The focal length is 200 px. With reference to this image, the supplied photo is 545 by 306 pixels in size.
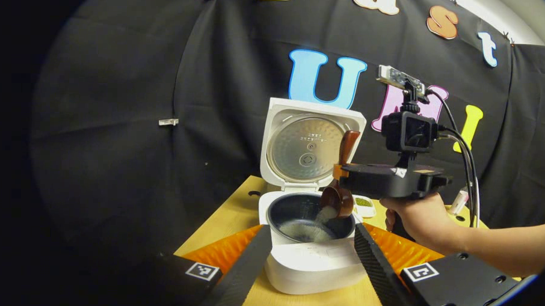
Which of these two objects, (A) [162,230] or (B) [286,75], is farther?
(A) [162,230]

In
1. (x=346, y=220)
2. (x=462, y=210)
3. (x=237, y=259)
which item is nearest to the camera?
(x=237, y=259)

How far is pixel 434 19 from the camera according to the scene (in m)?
0.451

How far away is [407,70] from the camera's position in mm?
601

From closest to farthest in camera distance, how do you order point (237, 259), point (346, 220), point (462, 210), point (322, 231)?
point (237, 259), point (346, 220), point (322, 231), point (462, 210)

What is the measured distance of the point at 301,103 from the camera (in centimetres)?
38.9

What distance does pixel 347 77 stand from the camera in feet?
2.217

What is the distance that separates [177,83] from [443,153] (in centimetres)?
130.1

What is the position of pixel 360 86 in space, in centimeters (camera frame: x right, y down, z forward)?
(35.0, -30.6, 67.7)

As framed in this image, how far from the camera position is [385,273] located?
0.066 metres

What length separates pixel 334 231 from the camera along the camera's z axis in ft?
1.489

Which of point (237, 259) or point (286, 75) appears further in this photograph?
point (286, 75)

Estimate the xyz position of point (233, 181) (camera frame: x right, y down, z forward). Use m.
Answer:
(-0.194, 0.156, 0.915)

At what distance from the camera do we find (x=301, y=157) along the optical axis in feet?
1.531

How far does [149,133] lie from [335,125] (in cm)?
73.8

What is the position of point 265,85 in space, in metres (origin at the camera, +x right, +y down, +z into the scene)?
(-0.037, -0.311, 0.747)

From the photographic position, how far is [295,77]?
71.7cm

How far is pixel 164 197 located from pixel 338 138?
87.0cm

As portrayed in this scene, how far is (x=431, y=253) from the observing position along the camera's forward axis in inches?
2.67

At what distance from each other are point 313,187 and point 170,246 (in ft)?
3.121

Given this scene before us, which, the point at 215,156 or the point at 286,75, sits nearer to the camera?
the point at 286,75

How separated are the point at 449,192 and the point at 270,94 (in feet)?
3.490

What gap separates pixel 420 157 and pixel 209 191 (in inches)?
41.28
